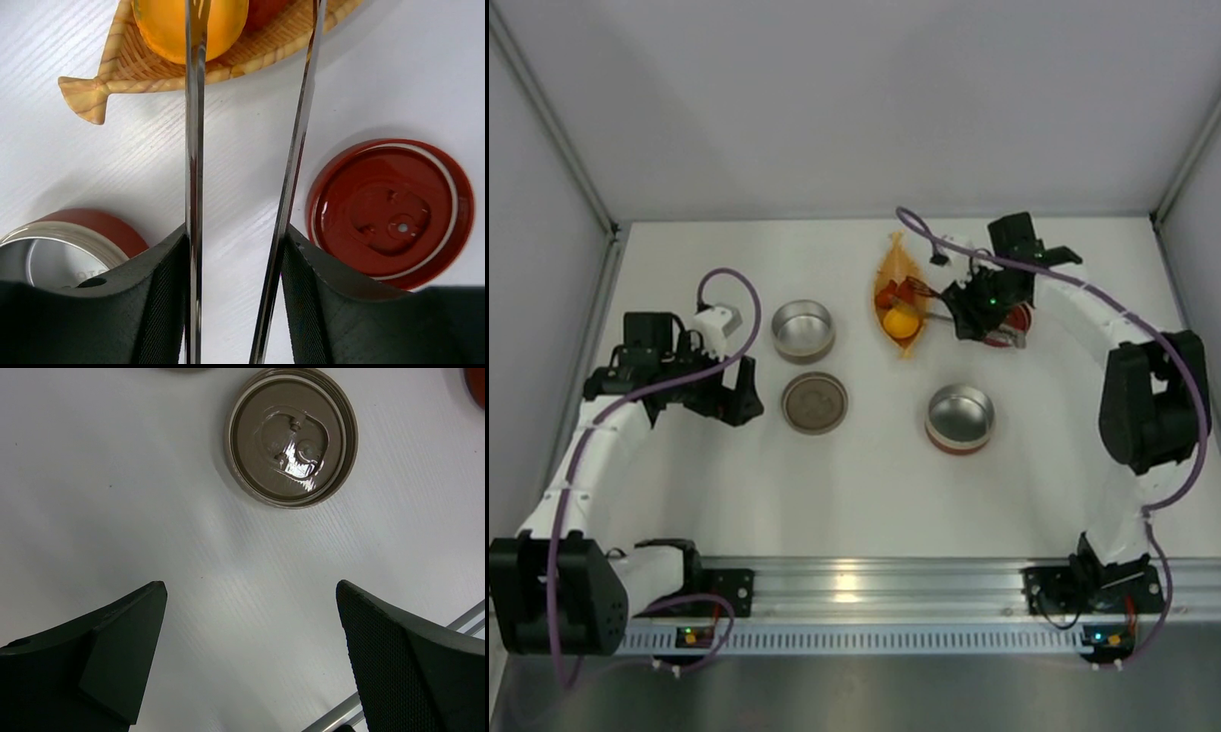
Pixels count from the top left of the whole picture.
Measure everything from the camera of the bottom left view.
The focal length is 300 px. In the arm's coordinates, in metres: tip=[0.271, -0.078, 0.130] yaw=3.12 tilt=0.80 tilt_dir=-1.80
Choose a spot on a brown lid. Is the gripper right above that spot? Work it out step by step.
Brown lid: pixel (292, 436)
Where the gripper would land: (223, 560)
Error right in the picture ≈ 0.060 m
Error up in the picture ≈ 0.106 m
Picture right, in the arm's axes = (cos(yaw), sin(yaw)) = (cos(3.12), sin(3.12)) = (-1.000, 0.022)
Picture up, in the arm's axes = (-sin(yaw), cos(yaw)) = (-0.022, -1.000)
Move = error right × picture right + error up × picture up = 0.060 × (-1.000, 0.022) + 0.106 × (-0.022, -1.000) = (-0.062, -0.105) m
New position = tip + move = (0.271, -0.078) + (-0.062, -0.105) = (0.209, -0.183) m
Length of the move = √((-0.062)² + (-0.105)²) = 0.122 m
Lined up (within 0.02 m)? 0.122 ≥ 0.02, so no
